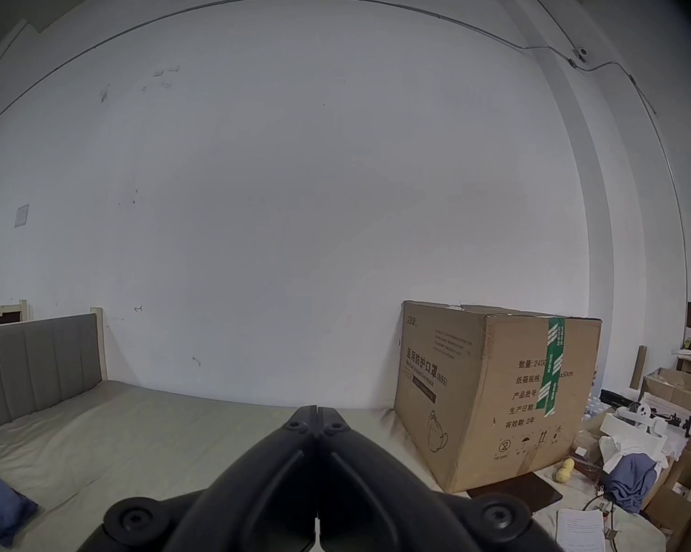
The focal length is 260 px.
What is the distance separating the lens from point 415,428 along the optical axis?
822 mm

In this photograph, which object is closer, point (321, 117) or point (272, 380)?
point (272, 380)

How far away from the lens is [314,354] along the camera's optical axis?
1094mm

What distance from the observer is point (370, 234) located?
1149 millimetres

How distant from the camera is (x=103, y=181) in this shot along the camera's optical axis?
985mm

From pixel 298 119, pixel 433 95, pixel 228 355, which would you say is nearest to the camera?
pixel 228 355

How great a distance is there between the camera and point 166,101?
1.054 metres

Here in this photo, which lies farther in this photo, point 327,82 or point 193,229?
point 327,82

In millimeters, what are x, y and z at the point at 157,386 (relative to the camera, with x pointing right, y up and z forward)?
(-911, -534, 979)

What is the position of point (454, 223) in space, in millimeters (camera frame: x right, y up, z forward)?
(530, 261, 1199)

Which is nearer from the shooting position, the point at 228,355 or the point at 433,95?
the point at 228,355

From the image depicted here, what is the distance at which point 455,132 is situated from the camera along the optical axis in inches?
48.37

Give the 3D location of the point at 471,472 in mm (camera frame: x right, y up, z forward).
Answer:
(358, -507, 520)

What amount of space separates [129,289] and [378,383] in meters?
1.293

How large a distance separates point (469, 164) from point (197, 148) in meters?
1.376

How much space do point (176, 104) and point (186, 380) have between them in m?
1.487

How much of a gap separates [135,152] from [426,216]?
155.8 centimetres

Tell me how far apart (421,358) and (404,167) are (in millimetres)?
862

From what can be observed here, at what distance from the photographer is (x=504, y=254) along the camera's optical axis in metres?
1.226

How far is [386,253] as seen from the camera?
3.786 ft

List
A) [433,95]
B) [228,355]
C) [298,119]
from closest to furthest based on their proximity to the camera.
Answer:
[228,355] < [298,119] < [433,95]

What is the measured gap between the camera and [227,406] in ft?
3.104

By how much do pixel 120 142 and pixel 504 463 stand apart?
2.223 m
